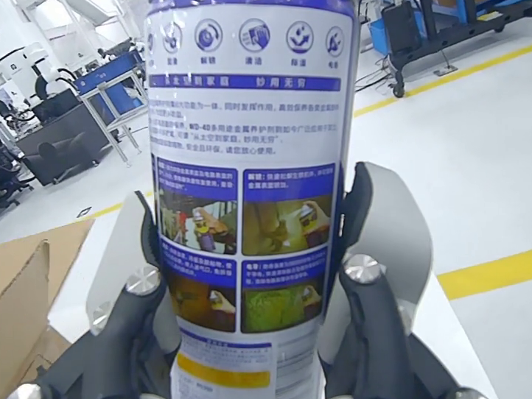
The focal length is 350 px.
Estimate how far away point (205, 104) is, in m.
0.084
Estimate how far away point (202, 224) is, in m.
0.092
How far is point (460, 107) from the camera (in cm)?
180.1
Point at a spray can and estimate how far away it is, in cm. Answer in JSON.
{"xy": [245, 171], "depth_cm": 8.6}
